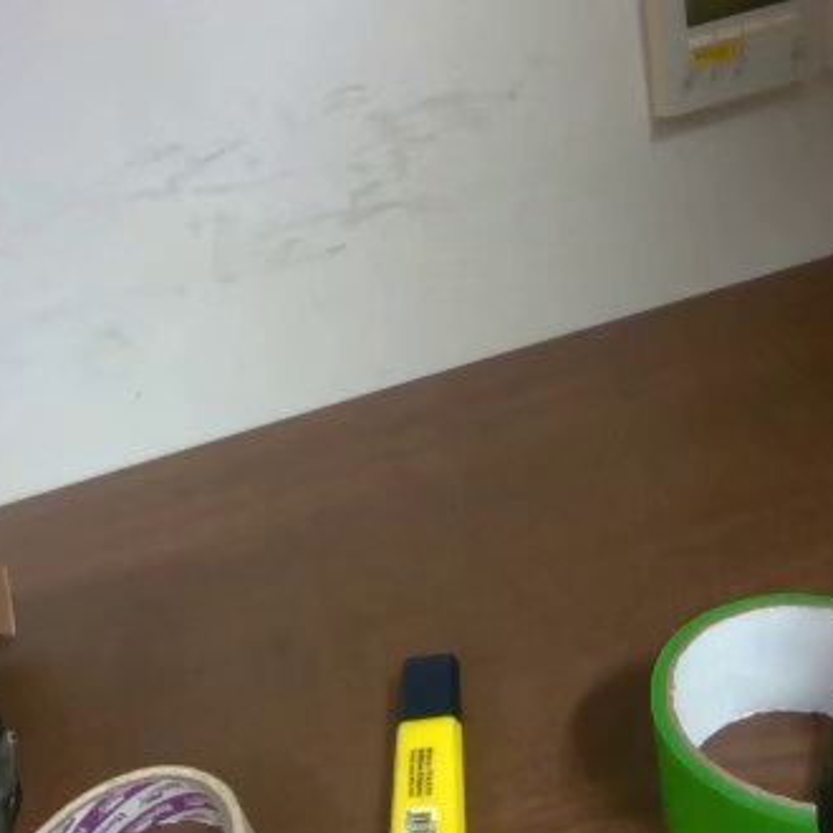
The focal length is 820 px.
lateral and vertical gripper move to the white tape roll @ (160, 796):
left 98 millimeters; down 174 millimeters
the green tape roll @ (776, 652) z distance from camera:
279 millimeters
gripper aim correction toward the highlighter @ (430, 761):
right 3 millimeters; down 150 millimeters
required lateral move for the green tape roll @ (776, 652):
right
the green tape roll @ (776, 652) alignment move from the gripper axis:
right 121 millimeters; down 107 millimeters
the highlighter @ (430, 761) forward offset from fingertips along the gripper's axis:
148 millimeters
